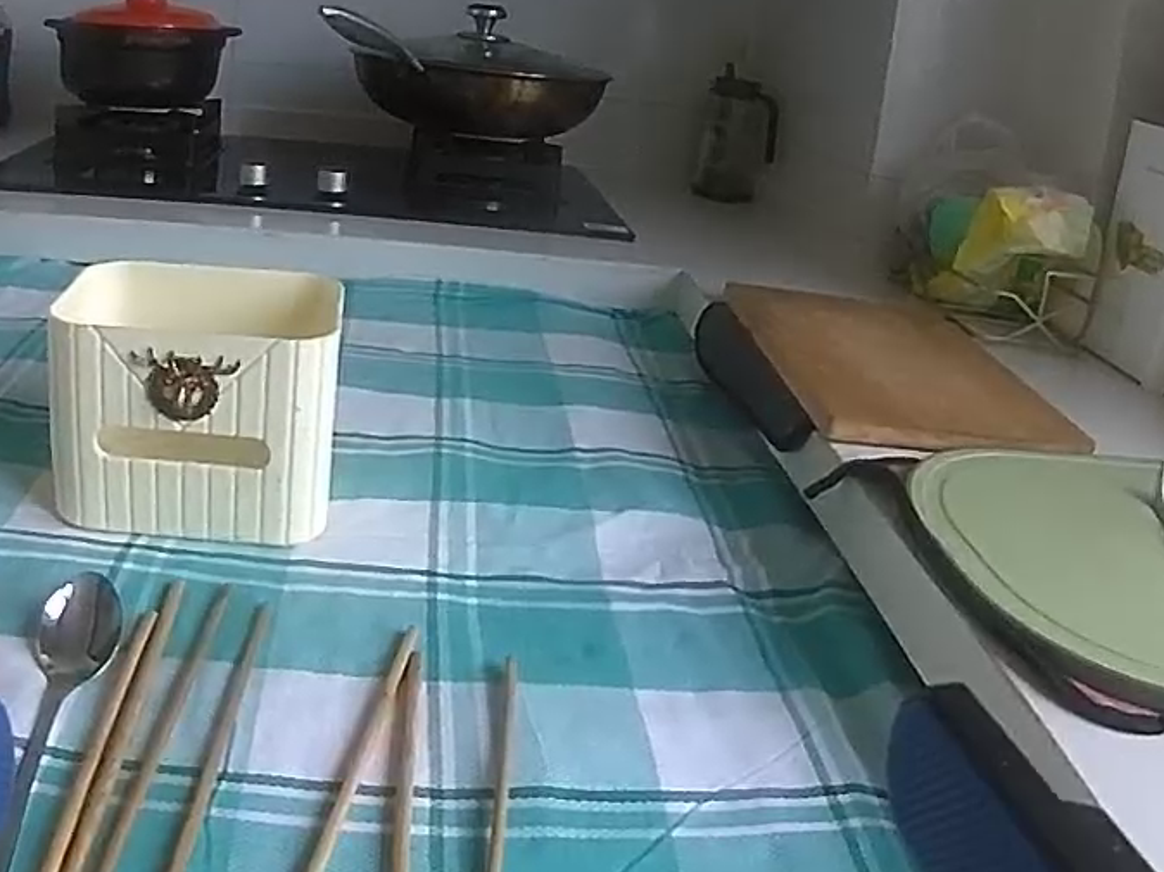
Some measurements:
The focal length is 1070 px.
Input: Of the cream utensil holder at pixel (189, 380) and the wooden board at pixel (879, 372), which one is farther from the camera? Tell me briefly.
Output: The wooden board, I'd say.
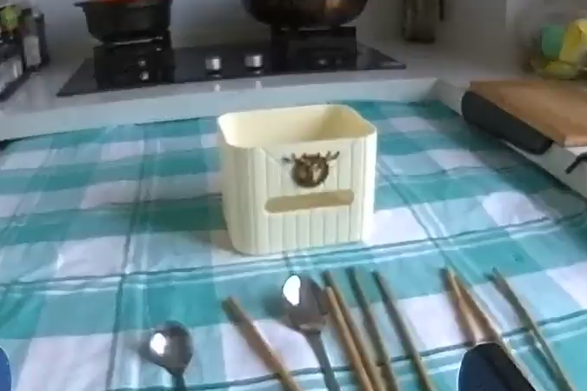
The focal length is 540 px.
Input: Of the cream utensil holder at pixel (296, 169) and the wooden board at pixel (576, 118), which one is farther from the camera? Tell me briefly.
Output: The wooden board, I'd say.
